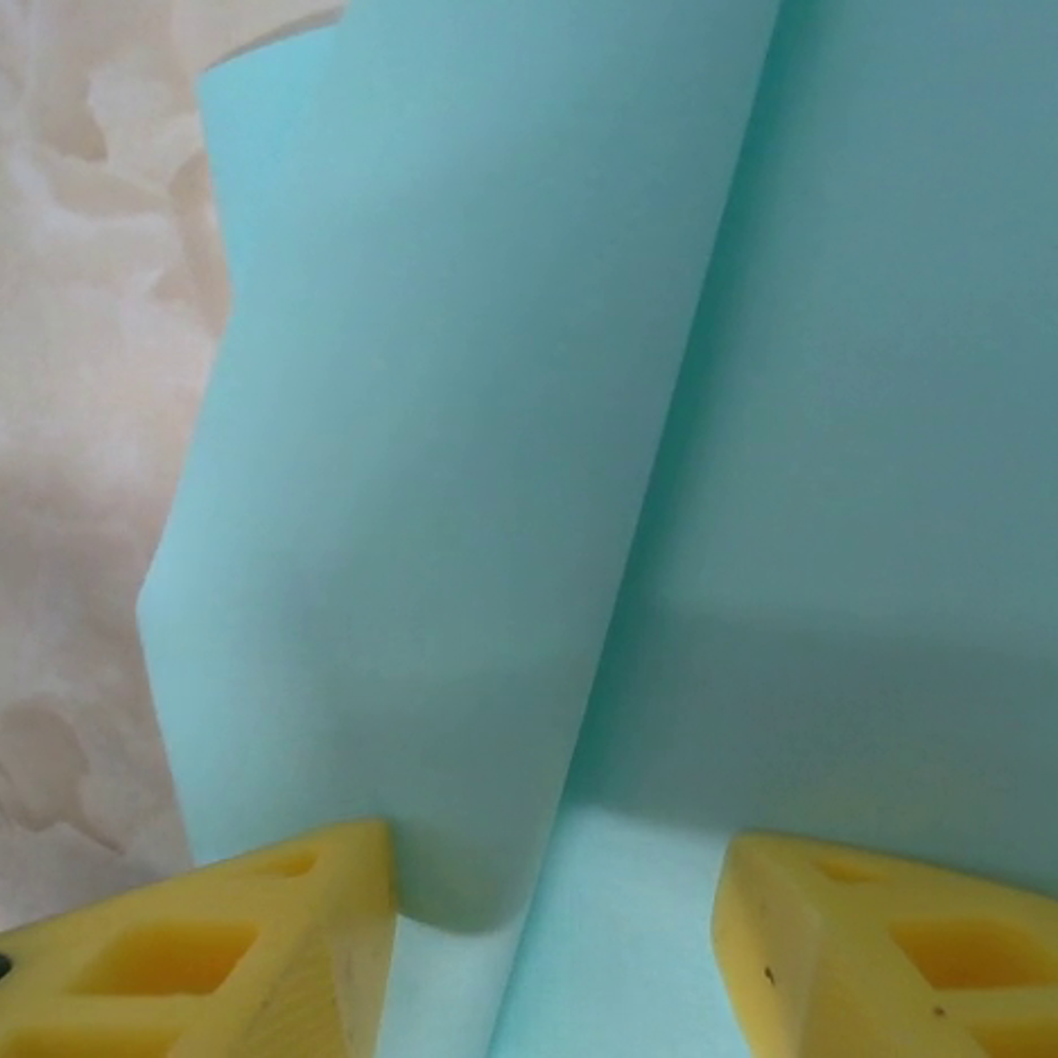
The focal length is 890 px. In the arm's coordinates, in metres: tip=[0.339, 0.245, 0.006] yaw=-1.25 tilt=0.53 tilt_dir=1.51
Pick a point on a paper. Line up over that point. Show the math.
Paper: pixel (471, 256)
Where the gripper would land: (587, 848)
Offset right in the picture ≈ -0.008 m
Offset up in the picture ≈ 0.061 m
Picture right, in the arm's axes = (cos(yaw), sin(yaw)) = (cos(-1.25), sin(-1.25)) = (0.315, -0.949)
Picture up, in the arm's axes = (-sin(yaw), cos(yaw)) = (0.949, 0.315)
Move = offset right · picture right + offset up · picture up = -0.008 · (0.315, -0.949) + 0.061 · (0.949, 0.315) = (0.055, 0.027) m
Goal = tip + move = (0.339, 0.245) + (0.055, 0.027) = (0.394, 0.272) m
Length of the move = √(0.055² + 0.027²) = 0.061 m
Already lined up (within 0.02 m)? 0.061 ≥ 0.02, so no
